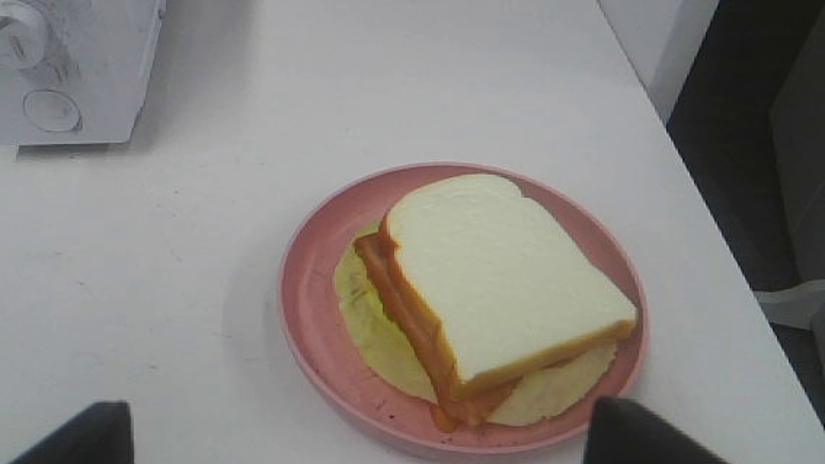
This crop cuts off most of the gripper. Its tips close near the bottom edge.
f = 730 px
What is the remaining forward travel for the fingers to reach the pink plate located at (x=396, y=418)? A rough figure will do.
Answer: In the pointing direction, the distance still to close between the jaws and the pink plate located at (x=396, y=418) is 23 cm.
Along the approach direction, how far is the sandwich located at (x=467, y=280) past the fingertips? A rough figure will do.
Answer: The gripper's remaining advance to be level with the sandwich located at (x=467, y=280) is 26 cm.
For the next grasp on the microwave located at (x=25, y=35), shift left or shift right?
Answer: Horizontally, the microwave located at (x=25, y=35) is offset from the gripper to the left.
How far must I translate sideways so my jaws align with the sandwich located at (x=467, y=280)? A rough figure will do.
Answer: Centering the tool tip on the sandwich located at (x=467, y=280) calls for a sideways translation of 6 cm to the right.
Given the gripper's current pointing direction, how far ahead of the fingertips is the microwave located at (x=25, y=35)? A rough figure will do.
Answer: The approach depth from the fingertips to the microwave located at (x=25, y=35) is about 35 cm.
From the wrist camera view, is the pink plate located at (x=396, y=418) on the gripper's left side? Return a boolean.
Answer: false
